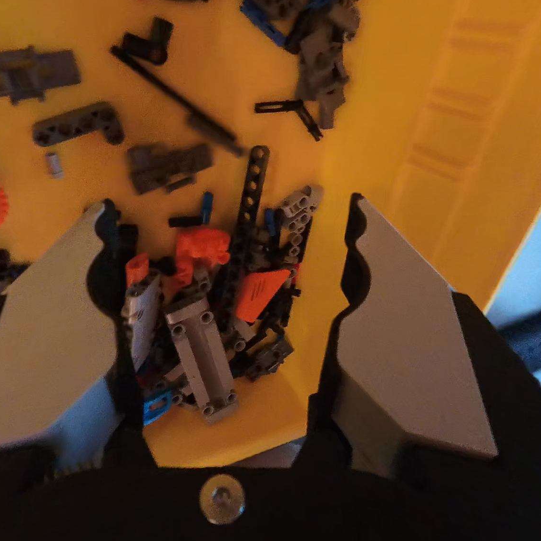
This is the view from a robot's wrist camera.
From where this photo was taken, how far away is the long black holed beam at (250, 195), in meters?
0.187 meters

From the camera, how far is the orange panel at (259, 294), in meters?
0.222 meters

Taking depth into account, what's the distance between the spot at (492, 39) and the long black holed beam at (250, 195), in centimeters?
11.0 centimeters

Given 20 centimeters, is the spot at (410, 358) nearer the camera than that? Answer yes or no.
Yes

